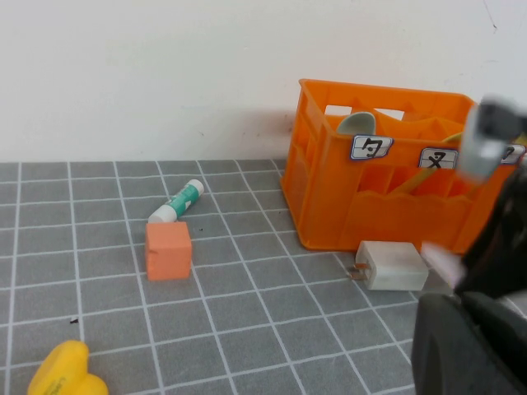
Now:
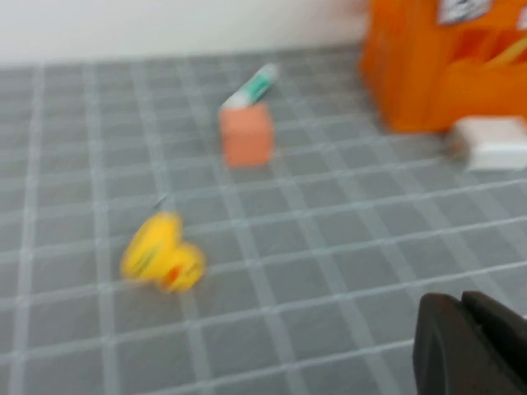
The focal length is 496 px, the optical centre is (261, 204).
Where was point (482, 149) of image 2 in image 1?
[384, 273]
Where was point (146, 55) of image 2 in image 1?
[84, 159]
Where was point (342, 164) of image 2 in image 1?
[259, 280]
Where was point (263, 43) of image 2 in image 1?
[198, 152]
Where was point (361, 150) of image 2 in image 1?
[278, 266]
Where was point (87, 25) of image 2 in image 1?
[26, 131]
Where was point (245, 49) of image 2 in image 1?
[181, 158]
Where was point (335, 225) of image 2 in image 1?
[246, 346]
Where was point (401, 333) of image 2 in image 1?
out of view
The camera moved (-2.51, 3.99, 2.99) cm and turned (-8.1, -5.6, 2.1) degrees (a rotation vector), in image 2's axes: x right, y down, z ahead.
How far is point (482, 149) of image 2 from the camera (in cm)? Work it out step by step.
Same point in image 1: (384, 273)
Lens distortion: small
Corrected for the turn = (384, 273) rotated by (8.1, 5.6, -2.1) degrees = (437, 198)
Disparity in y = 198 - 149 = 49 px
Pixels from centre = 198 - 204 = -6 px
Depth = (focal length * move down - pixels from centre * move ahead) / disparity = (496 * 3.99 - (-6) * 2.99) / 49 = (1979.04 - (-17.94)) / 49 = 1996.98 / 49 = 40.8 cm
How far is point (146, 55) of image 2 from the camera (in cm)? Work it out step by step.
Same point in image 1: (84, 159)
Lens distortion: small
Corrected for the turn = (84, 159) rotated by (8.1, 5.6, -2.1) degrees = (131, 95)
Disparity in y = 95 - 55 = 40 px
Pixels from centre = 95 - 204 = -109 px
Depth = (focal length * move down - pixels from centre * move ahead) / disparity = (496 * 3.99 - (-109) * 2.99) / 40 = (1979.04 - (-325.91)) / 40 = 2304.95 / 40 = 57.6 cm
